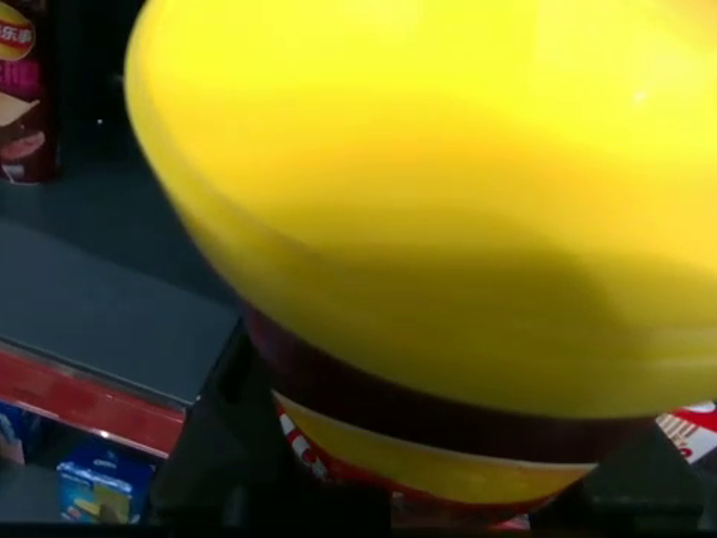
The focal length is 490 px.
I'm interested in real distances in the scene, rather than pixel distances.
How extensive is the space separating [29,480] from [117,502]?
176mm

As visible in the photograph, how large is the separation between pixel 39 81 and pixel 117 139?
5.93 inches

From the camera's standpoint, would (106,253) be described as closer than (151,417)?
No

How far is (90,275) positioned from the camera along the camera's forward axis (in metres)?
0.470

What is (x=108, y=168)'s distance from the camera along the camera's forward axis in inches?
23.42

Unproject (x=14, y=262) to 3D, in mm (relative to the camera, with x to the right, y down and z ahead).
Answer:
(-313, -6, 450)

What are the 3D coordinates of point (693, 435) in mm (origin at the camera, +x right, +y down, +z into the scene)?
(277, 138, 400)

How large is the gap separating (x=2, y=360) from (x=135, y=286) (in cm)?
12.3

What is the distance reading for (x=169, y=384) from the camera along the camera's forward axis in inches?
16.28

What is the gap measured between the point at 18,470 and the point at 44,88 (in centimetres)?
53.4

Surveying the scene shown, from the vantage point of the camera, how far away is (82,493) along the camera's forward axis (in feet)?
2.045

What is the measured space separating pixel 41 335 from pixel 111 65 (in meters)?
0.333

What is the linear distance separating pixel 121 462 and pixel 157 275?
28.7 centimetres

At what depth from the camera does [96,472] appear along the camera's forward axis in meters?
0.607

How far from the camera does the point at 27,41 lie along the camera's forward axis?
444 millimetres

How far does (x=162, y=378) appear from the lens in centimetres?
41.6

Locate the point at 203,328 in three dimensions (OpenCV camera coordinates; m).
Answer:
(-0.147, 0.057, 0.472)

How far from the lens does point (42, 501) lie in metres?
0.679

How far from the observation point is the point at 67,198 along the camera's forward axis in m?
0.535
